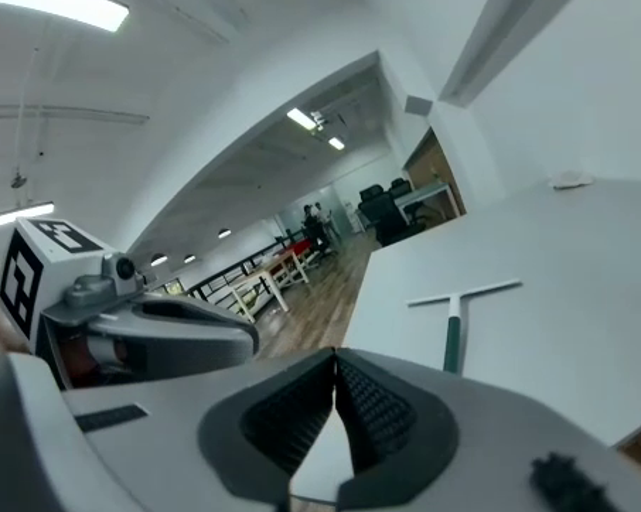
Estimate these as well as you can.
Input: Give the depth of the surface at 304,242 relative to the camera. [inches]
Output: I'd estimate 190.6 inches.
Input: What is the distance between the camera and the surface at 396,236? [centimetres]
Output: That's 239.7 centimetres.
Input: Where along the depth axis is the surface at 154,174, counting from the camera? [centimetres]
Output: I'd estimate 235.5 centimetres.
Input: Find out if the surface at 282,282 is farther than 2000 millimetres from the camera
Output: yes
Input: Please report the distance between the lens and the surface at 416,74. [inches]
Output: It's roughly 47.1 inches from the lens.
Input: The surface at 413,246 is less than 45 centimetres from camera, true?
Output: no
